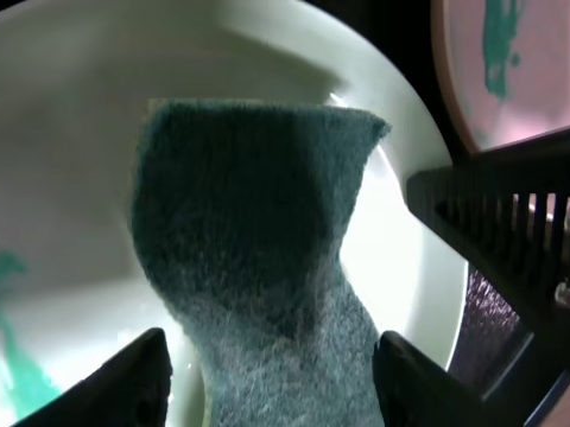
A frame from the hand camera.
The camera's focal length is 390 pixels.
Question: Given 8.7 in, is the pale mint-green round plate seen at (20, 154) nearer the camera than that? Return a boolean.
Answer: true

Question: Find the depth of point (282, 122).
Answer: 3.5 in

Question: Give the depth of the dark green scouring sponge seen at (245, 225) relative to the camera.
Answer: 3.5 in

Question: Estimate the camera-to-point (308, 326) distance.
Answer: 3.9 in

